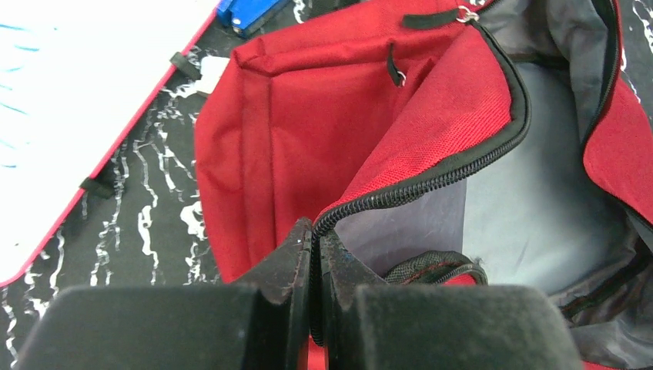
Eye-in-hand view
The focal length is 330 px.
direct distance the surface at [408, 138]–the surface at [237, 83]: 19.1 centimetres.
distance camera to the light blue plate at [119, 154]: Not in view.
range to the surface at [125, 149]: 35.5 centimetres.
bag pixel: [284, 130]
